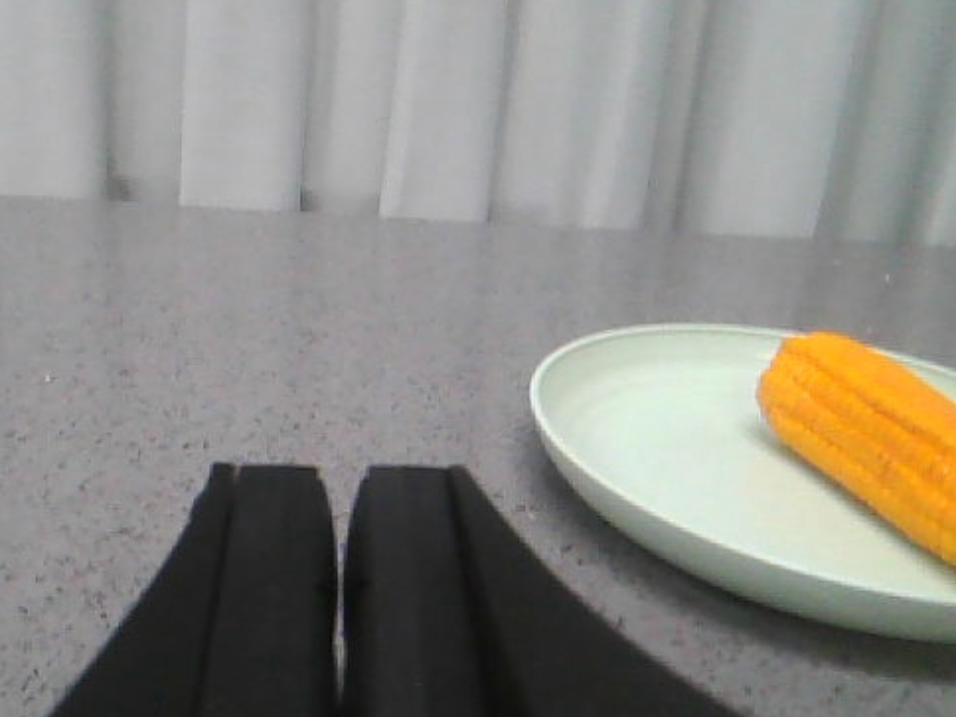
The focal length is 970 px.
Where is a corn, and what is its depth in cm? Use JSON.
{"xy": [885, 433], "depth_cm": 31.3}
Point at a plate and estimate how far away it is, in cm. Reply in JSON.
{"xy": [652, 427], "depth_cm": 37.6}
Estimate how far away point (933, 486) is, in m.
0.30
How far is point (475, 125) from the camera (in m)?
0.70
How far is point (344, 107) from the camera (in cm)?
70.9
